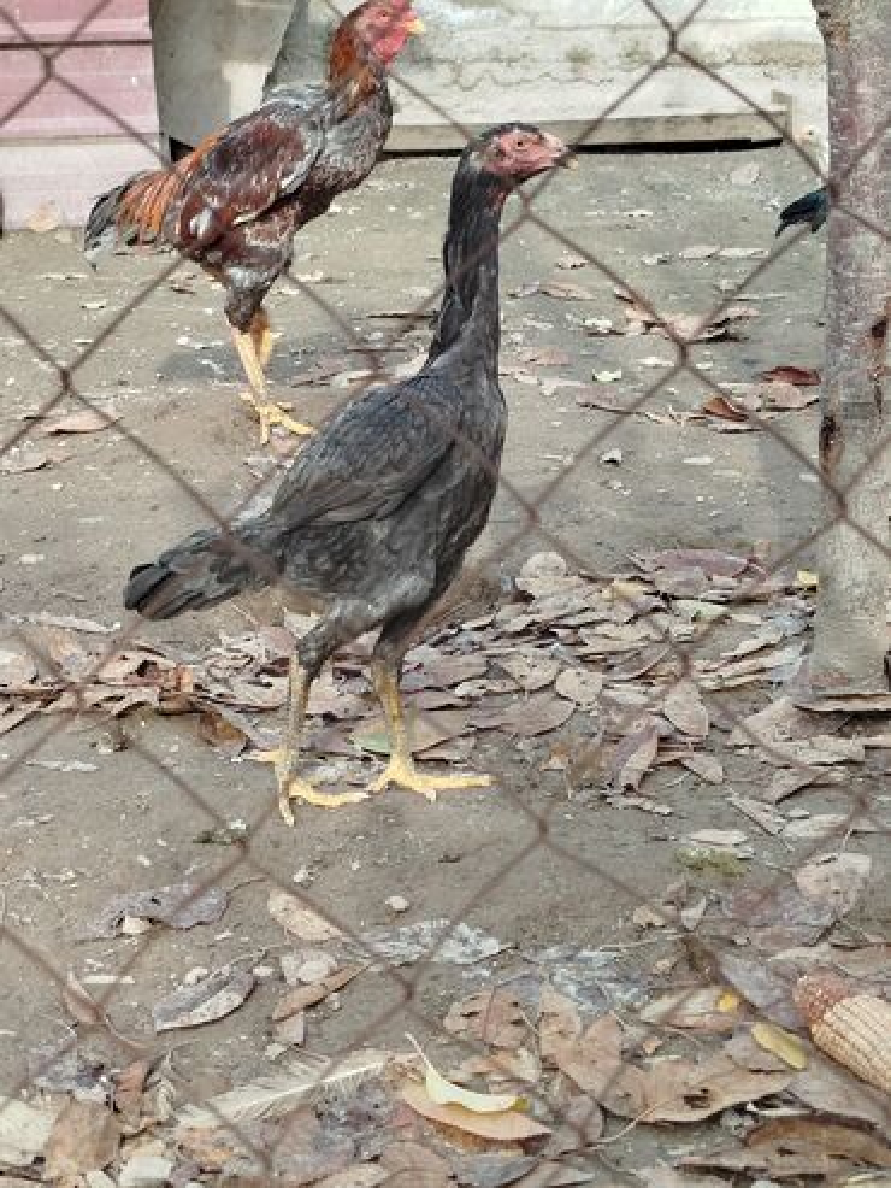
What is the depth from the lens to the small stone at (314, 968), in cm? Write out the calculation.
Opposite edges: (297, 967), (336, 967)
True size across the view ≈ 6.2 cm
Apparent size = 336 - 297 = 39 px
Focal length ≈ 2160 px
Distance = focal length × true size / apparent size = 2160 × 6.2 / 39 = 343.4 cm
